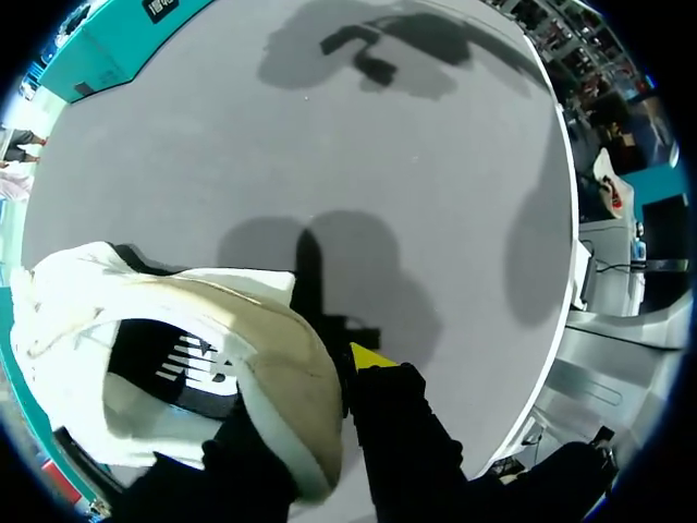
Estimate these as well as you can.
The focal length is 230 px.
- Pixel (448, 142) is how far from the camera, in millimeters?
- About 163 millimeters from the camera.
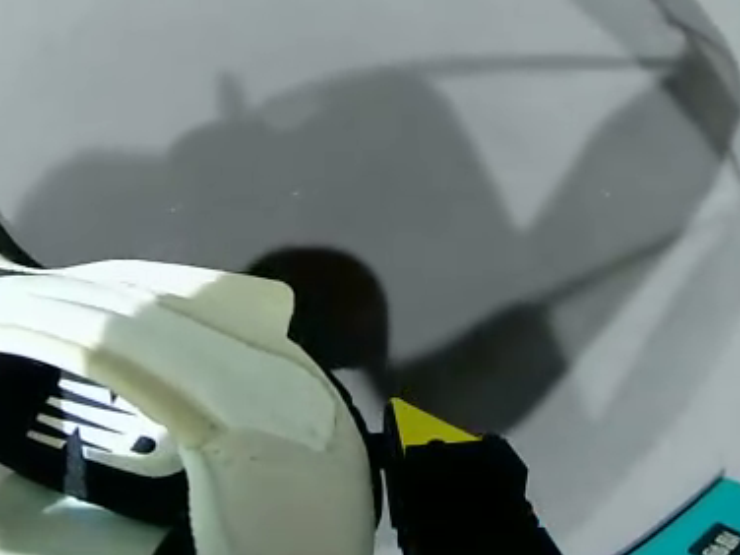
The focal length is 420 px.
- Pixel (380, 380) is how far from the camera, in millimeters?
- About 189 millimeters from the camera.
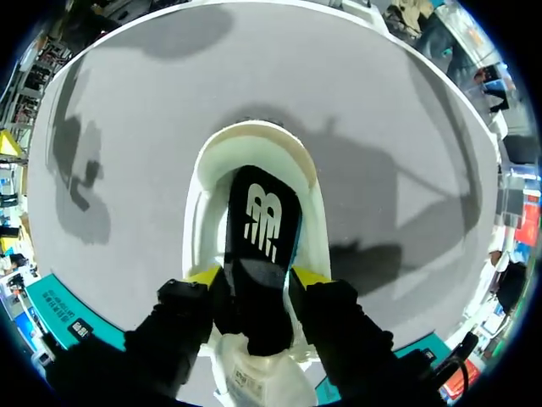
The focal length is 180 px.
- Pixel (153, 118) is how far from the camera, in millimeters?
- About 165 millimeters from the camera.
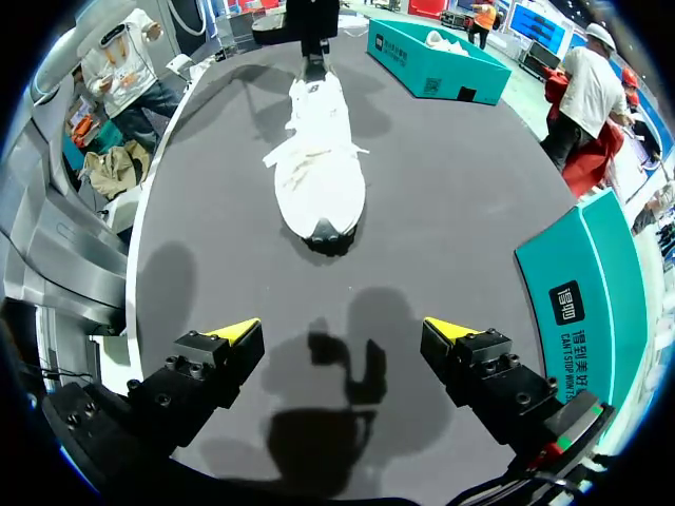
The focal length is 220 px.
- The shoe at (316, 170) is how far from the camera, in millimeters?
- About 215 millimeters from the camera.
